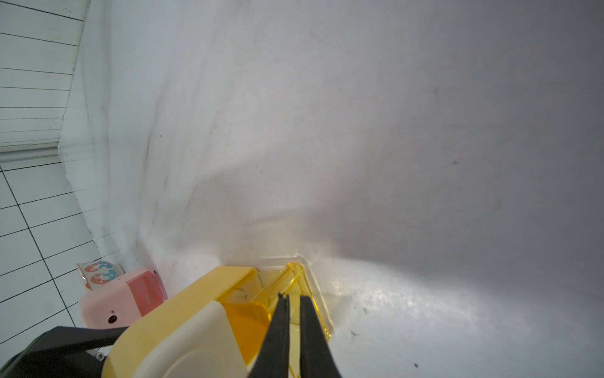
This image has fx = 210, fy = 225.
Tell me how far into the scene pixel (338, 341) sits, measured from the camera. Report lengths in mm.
121 mm
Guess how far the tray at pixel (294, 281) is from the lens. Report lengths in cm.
11.7 cm
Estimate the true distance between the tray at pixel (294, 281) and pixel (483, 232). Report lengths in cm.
8.5 cm
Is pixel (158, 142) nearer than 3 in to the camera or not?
no
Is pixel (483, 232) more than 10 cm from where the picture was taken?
no
